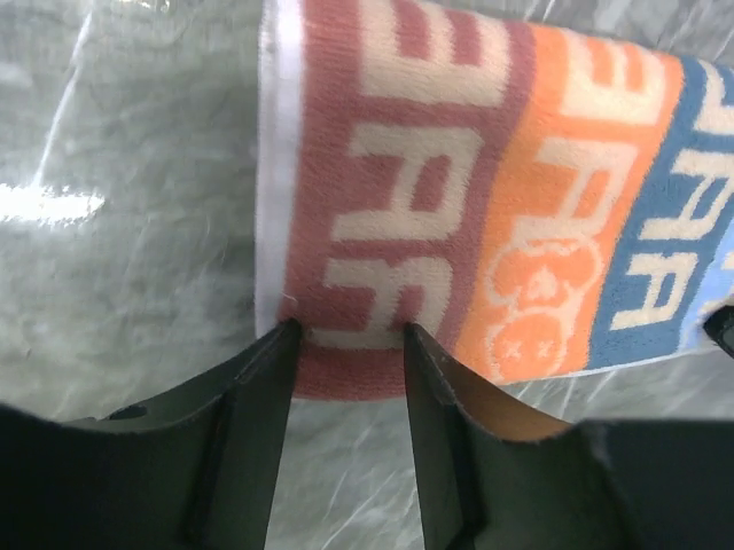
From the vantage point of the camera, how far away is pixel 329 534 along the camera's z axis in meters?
0.205

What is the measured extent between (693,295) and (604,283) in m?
0.056

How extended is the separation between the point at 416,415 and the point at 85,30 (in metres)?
0.123

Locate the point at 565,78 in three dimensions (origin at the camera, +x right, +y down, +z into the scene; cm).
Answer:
(5.9, -5.9, 13.1)

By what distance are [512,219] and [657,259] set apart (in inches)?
3.01

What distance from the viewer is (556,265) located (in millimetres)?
162

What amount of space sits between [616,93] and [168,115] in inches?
5.23

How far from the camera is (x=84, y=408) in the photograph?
140mm

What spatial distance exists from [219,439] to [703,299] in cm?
21.6

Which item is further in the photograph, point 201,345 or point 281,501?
point 281,501

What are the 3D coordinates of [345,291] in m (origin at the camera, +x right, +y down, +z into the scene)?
(-0.006, 0.004, 0.141)

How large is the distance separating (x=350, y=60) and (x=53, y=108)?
0.240 ft

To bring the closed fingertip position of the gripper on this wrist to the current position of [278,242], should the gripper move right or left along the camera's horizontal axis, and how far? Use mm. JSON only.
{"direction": "left", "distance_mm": 19}

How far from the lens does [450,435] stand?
0.071m

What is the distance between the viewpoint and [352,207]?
0.129 metres

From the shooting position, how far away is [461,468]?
0.208 feet

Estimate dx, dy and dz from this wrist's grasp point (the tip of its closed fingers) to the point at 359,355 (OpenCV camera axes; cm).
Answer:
(0.4, 0.9, 0.2)

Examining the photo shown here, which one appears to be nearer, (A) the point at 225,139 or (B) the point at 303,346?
(A) the point at 225,139

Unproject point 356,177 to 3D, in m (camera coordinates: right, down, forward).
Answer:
(-0.003, -0.028, 0.126)

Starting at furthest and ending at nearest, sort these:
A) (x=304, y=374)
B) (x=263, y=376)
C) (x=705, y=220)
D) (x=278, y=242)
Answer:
1. (x=705, y=220)
2. (x=304, y=374)
3. (x=278, y=242)
4. (x=263, y=376)

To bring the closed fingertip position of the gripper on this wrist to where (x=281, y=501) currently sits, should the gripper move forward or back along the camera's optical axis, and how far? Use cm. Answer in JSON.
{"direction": "forward", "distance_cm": 3.7}

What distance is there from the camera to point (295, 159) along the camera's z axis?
12.0 centimetres

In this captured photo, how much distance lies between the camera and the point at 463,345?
0.162m

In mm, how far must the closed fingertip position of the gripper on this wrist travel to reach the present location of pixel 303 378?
22

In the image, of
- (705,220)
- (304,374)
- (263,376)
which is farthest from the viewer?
(705,220)

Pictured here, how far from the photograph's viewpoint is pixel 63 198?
115 mm
